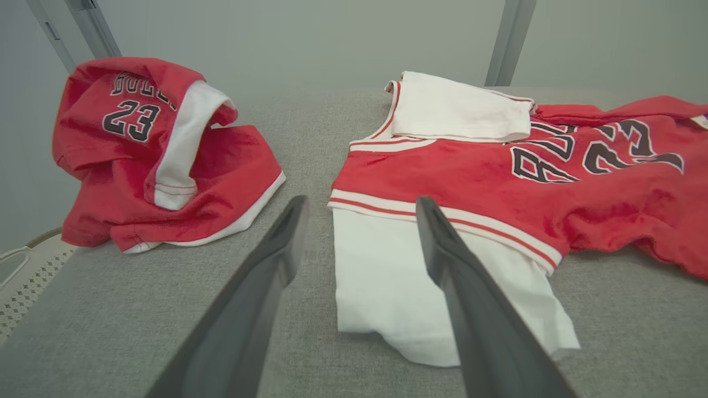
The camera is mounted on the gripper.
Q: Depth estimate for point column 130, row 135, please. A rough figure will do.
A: Around 20 cm.
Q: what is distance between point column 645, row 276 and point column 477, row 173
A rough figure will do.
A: I get 12 cm.
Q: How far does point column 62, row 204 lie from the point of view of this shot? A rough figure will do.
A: Maybe 56 cm.
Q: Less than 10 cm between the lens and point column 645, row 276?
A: nope
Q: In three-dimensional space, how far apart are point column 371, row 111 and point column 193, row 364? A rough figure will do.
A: My estimate is 33 cm.
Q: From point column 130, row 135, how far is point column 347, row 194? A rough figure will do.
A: Straight line: 17 cm.
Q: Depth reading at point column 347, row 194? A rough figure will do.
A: 22 cm from the camera.
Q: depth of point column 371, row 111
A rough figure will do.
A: Point column 371, row 111 sits about 35 cm away.
